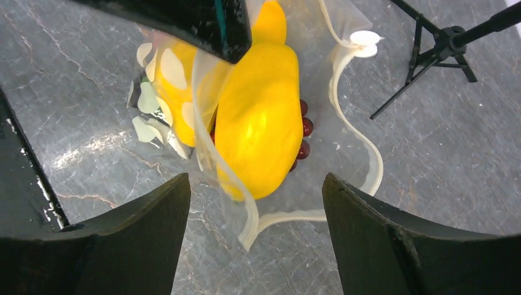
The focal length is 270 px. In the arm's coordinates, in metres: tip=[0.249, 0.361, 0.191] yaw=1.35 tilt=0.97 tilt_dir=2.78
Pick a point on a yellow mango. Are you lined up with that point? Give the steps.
Yellow mango: pixel (259, 131)
Spot straight below the gripper: (249, 176)
Error right in the image ≈ 0.005 m
Error up in the image ≈ 0.029 m
Image right, in the arm's axes = (cos(yaw), sin(yaw)) = (cos(1.35), sin(1.35)) = (0.219, 0.976)
Image up, in the arm's axes = (-sin(yaw), cos(yaw)) = (-0.976, 0.219)
Move = error right × image right + error up × image up = 0.005 × (0.219, 0.976) + 0.029 × (-0.976, 0.219) = (-0.027, 0.011) m
New position = tip + move = (0.249, 0.361) + (-0.027, 0.011) = (0.222, 0.372) m
Distance to move = √((-0.027)² + 0.011²) = 0.029 m
Lined up (within 0.02 m)? 0.029 ≥ 0.02, so no
